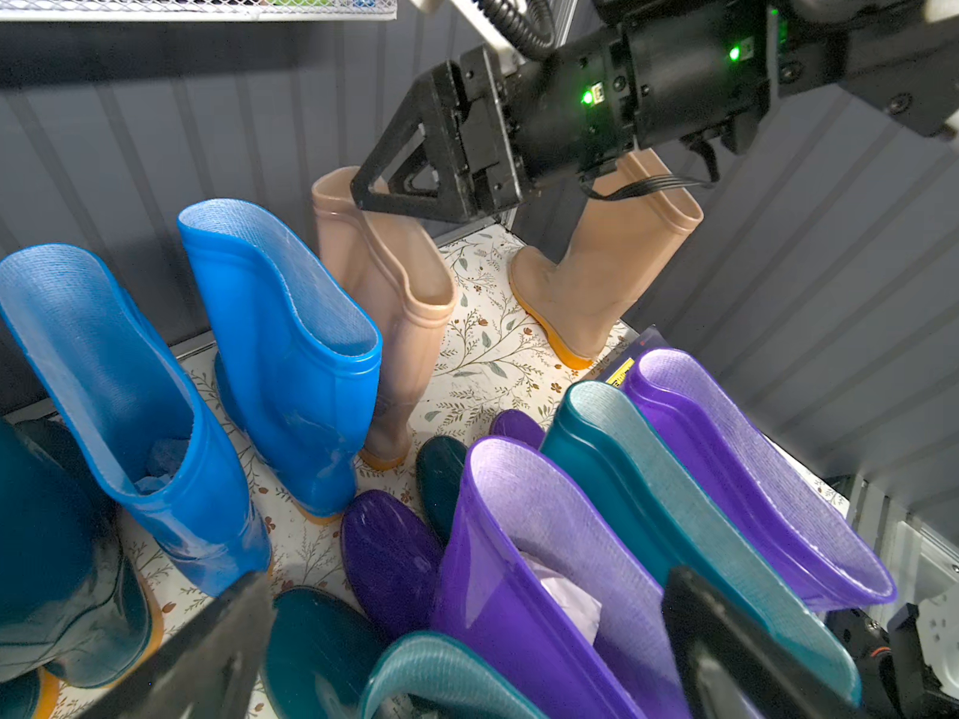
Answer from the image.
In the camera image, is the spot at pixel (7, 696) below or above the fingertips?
below
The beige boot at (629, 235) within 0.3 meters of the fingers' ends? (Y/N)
N
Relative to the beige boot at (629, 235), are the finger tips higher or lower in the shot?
lower
